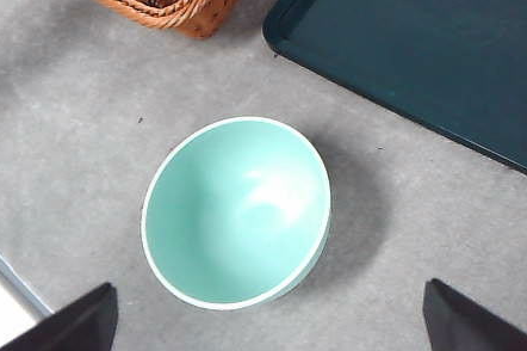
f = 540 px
1. With respect to the gripper, is the dark flat tray at (465, 39) located on the left or on the right?
[A] left
[B] right
[B] right
2. Up or down relative to the camera picture to get the arm pointing at the dark flat tray at (465, 39)?
[A] up
[B] down
[A] up
3. what depth is the dark flat tray at (465, 39) at
[A] 38 cm
[B] 20 cm
[A] 38 cm
